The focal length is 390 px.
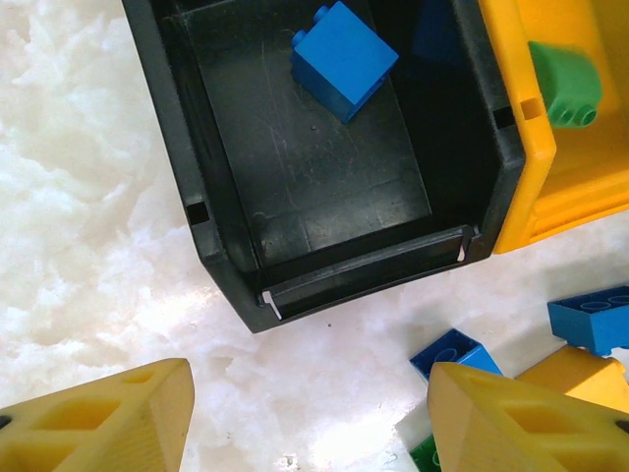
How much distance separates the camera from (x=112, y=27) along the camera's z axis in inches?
8.09

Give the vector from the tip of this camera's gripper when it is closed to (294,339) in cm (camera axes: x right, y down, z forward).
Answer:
(-0.8, 2.1, 11.9)

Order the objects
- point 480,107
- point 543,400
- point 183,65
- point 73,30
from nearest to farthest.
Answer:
point 543,400
point 480,107
point 183,65
point 73,30

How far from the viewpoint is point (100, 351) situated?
0.682 feet

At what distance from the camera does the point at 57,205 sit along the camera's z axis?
20.6 cm

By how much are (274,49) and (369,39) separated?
0.056m

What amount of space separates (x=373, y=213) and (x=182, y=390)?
14.8 cm

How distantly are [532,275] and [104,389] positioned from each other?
0.221 m

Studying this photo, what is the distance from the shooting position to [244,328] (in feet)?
0.693

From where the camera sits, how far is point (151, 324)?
0.685ft

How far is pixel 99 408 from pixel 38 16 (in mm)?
226

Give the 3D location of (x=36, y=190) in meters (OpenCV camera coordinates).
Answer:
(-0.145, -0.026, 0.205)

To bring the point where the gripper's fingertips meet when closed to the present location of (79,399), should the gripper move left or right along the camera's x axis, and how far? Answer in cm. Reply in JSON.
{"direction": "left", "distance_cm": 4.3}

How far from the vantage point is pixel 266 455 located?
0.213 metres

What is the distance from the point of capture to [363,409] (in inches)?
8.46

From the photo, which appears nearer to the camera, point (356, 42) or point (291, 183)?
point (356, 42)

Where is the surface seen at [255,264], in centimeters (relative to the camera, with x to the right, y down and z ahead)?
(-2.7, 1.3, 20.1)

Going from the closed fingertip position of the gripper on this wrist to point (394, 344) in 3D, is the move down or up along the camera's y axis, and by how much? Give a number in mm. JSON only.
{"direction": "down", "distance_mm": 24}

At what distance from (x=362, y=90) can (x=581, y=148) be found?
0.135m

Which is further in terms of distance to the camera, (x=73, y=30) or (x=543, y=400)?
(x=73, y=30)

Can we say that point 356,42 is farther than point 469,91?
Yes

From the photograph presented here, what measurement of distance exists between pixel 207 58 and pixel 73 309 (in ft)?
0.502

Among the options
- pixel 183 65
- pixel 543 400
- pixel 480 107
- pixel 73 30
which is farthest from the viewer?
pixel 73 30

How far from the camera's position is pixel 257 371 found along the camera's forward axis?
212 millimetres

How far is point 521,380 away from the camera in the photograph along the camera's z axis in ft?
0.702

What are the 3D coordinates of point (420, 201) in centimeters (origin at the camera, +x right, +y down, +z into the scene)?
(6.1, -2.1, 21.2)

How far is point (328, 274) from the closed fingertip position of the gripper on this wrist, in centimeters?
7.7
